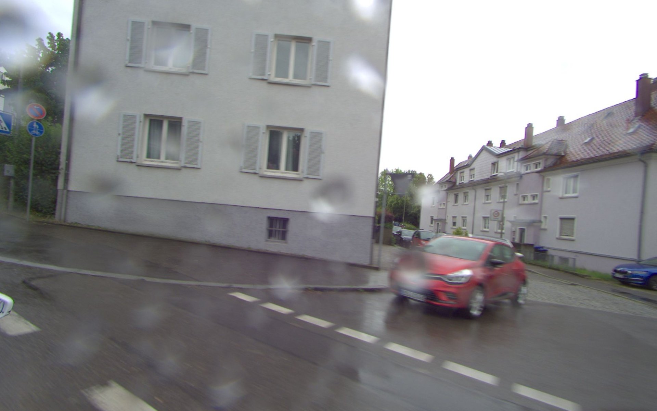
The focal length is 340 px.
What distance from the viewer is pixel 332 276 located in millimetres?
10315

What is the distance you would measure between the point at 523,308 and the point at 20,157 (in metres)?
14.4

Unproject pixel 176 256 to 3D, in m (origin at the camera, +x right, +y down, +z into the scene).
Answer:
(-3.63, 0.94, 7.96)

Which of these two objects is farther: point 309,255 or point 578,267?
point 578,267

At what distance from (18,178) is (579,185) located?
28083mm

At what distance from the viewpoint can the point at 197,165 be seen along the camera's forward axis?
10.2 metres

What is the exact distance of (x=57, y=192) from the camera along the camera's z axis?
10463 millimetres

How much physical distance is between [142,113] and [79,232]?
3724 mm

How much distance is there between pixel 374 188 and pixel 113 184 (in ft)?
25.8

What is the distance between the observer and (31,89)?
2971 cm

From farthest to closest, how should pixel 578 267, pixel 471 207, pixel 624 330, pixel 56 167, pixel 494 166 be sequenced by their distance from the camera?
pixel 471 207
pixel 494 166
pixel 578 267
pixel 56 167
pixel 624 330

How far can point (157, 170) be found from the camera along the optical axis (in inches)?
400

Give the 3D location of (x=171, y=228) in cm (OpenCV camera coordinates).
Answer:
(-482, 42, 1030)

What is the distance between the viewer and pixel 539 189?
25.6 metres

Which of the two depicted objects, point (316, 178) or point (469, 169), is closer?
point (316, 178)

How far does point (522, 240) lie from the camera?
26954 mm

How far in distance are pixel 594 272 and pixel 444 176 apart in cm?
3689

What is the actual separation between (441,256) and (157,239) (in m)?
7.74

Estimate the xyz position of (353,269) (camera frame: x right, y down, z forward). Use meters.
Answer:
(0.69, 1.54, 9.88)

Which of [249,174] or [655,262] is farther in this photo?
[655,262]

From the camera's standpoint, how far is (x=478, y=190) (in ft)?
117

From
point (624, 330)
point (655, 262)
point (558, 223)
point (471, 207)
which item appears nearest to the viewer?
point (624, 330)

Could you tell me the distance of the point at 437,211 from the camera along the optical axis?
47.4 metres
